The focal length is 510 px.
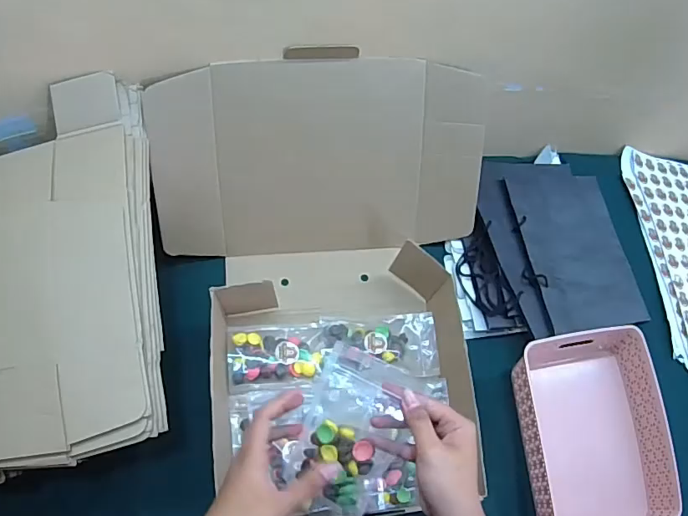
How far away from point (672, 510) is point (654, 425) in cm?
14.0

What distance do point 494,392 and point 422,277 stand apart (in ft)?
0.67

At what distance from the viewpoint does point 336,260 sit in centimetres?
80.8

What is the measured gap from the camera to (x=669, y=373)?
2.359 feet

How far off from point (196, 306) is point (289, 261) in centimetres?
16.0

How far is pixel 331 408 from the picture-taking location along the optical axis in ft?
2.21

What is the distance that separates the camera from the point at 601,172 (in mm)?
919

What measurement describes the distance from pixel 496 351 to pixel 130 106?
2.075 feet

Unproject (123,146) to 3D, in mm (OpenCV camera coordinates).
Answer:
(-280, -146, 604)

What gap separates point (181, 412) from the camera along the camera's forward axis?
65.6cm

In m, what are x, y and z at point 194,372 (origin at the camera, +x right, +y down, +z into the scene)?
(-0.211, 0.160, 0.691)

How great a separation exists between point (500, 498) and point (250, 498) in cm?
42.5

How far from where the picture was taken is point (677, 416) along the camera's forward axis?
65.4 centimetres

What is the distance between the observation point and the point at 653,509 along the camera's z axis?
2.037ft

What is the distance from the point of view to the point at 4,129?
63.2 cm

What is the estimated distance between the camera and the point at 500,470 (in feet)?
2.19

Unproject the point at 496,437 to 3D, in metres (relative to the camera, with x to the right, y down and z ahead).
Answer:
(0.225, 0.256, 0.690)

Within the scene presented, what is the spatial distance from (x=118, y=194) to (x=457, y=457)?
471mm
